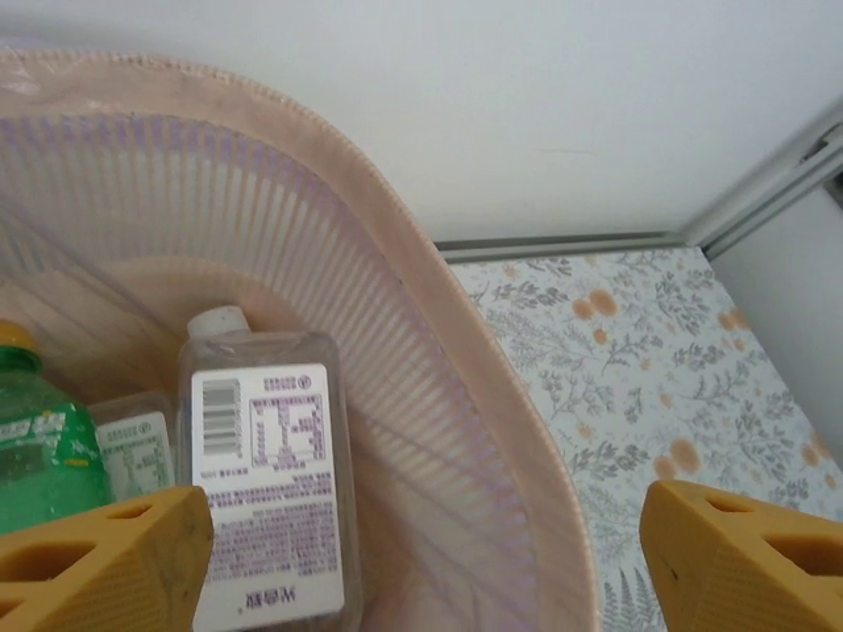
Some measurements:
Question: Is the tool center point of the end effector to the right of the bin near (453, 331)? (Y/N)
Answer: N

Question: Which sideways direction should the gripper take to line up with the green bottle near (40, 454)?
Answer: Left

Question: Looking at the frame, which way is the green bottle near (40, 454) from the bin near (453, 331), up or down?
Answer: Down

